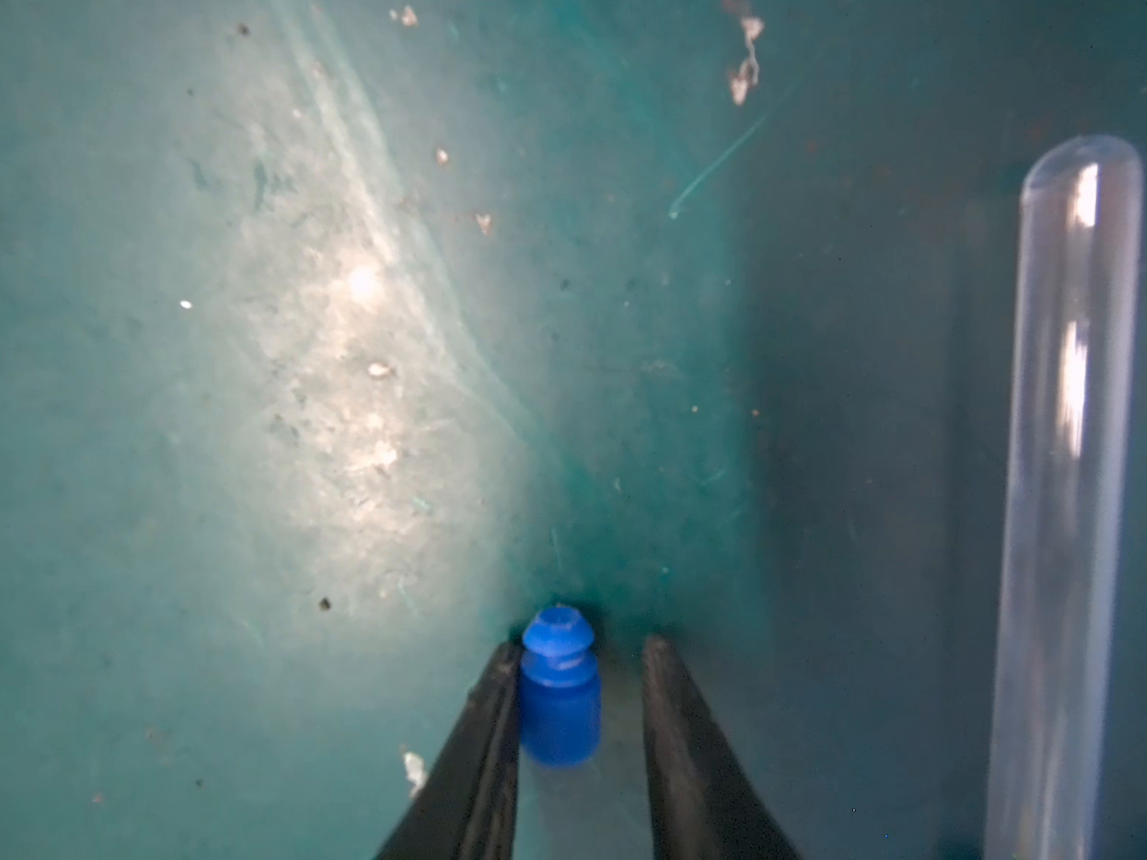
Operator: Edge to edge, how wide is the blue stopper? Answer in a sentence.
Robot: The width across the blue stopper works out to 14 mm.
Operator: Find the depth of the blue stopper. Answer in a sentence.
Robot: As far as I can tell, the blue stopper is 86 mm from the camera.
